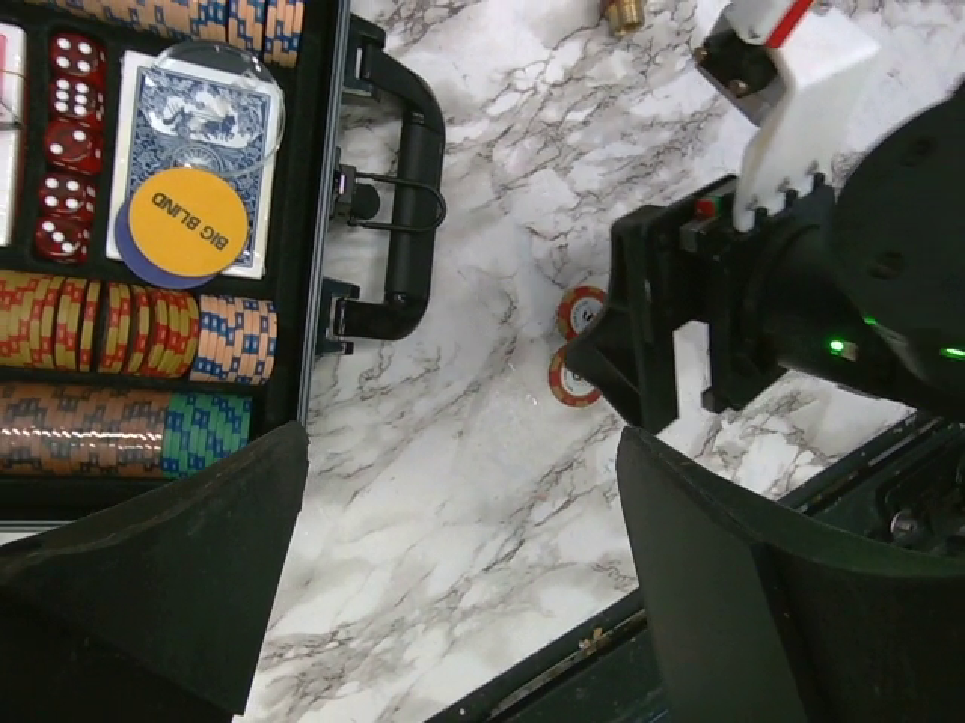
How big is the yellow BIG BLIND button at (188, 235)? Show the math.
Physical span ≈ 4.7 cm
Endpoints: (188, 167), (188, 276)
Apparent span = 276 - 167 = 109 px
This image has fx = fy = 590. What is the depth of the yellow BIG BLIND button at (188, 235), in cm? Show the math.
Depth = focal length × physical span / apparent span = 590 × 4.7 / 109 = 25.4 cm
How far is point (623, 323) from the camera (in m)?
0.260
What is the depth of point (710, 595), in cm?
9.0
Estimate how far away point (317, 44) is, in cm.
26.6
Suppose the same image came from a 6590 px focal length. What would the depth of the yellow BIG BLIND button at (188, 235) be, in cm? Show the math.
Depth = focal length × physical span / apparent span = 6590 × 4.7 / 109 = 284.2 cm
